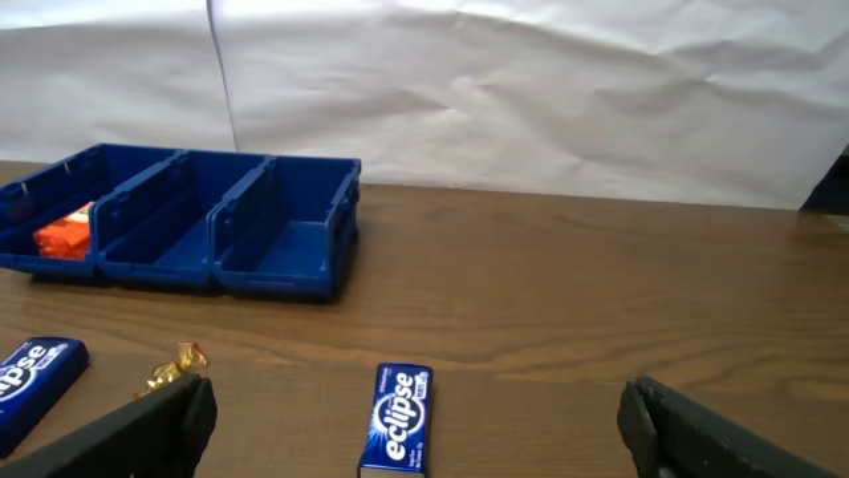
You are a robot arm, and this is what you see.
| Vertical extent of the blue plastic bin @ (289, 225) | 8 centimeters. |
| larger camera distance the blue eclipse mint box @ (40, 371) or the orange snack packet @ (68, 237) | The orange snack packet. |
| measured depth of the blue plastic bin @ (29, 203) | 39 centimeters. |
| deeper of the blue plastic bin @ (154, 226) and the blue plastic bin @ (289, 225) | The blue plastic bin @ (289, 225). |
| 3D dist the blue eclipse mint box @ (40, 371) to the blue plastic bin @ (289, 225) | 26 centimeters. |
